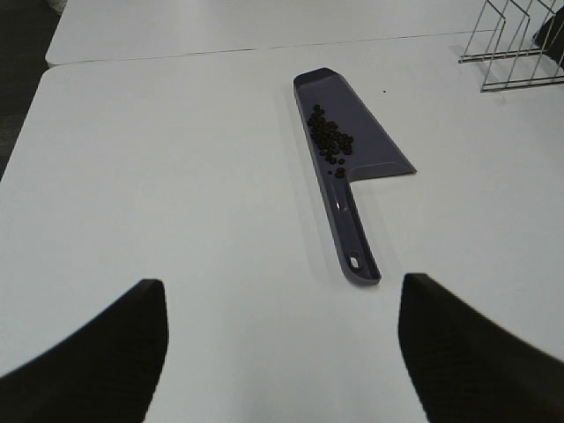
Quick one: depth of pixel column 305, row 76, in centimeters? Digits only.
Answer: 61.7
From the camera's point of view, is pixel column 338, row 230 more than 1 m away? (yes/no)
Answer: no
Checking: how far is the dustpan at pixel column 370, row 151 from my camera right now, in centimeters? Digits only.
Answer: 53.3
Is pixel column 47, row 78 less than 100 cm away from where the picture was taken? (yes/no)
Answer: yes
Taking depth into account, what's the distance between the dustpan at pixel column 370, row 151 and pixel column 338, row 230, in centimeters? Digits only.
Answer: 13.0
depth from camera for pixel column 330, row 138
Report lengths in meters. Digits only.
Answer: 0.544
